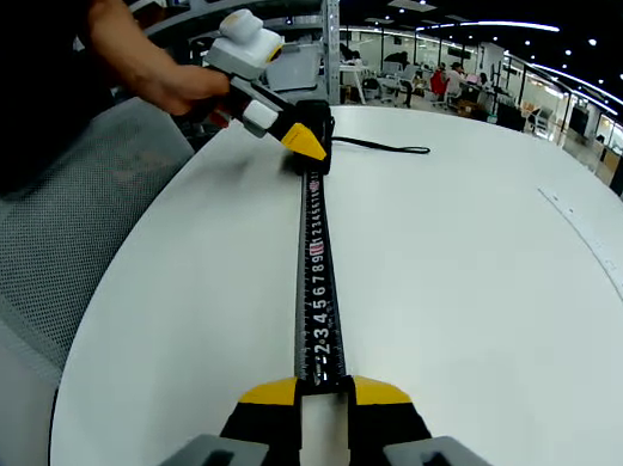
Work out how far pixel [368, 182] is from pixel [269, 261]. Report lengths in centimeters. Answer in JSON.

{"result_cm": 15.5}

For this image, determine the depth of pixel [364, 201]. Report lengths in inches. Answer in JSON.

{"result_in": 9.9}

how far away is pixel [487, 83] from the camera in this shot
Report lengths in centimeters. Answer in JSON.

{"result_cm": 355.9}

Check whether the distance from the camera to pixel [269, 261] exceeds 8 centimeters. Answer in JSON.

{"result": true}

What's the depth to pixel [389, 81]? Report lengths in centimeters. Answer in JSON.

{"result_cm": 390.7}

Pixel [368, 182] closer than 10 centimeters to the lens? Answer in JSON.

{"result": false}

